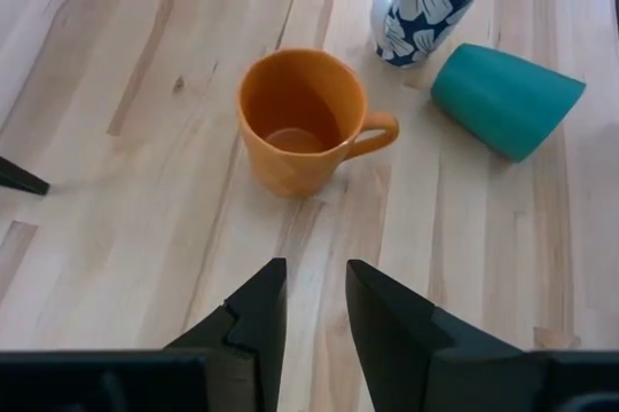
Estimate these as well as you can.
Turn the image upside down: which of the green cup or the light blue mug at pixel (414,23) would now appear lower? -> the light blue mug
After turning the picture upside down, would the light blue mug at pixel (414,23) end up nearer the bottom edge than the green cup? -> yes
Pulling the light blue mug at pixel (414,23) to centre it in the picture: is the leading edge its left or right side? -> left
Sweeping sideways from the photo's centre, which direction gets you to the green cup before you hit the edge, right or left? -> right
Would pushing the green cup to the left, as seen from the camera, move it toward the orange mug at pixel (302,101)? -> yes
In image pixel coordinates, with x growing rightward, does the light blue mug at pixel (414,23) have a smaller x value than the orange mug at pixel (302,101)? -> no
